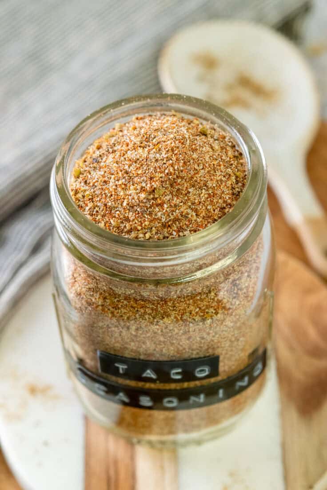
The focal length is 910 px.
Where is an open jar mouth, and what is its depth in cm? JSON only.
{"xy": [165, 245], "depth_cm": 28.3}
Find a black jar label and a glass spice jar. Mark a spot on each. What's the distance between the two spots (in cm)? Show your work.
Black jar label: at (171, 395), depth: about 34.0 cm
Glass spice jar: at (165, 300), depth: about 30.2 cm
Gap across the image: about 3.8 cm
Depth gap = 34.0 - 30.2 = 3.8 cm
Distance = sqrt(gap across the image^2 + depth gap^2) = sqrt(3.8^2 + 3.8^2) = 5.4 cm
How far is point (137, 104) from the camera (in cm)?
32.6
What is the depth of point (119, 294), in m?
0.304
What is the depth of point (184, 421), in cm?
36.1
